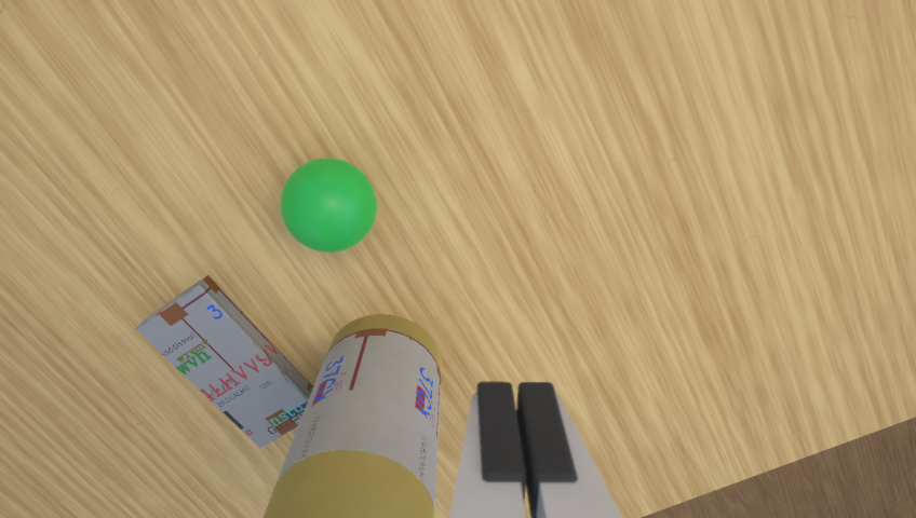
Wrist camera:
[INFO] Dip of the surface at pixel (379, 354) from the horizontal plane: 90°
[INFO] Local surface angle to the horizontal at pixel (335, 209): 23°
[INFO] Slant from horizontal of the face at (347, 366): 90°
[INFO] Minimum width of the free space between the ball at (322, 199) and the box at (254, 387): 0.064 m
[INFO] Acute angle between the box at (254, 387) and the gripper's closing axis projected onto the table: 55°
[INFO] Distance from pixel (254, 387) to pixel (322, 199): 0.132 m
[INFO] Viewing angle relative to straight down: 24°
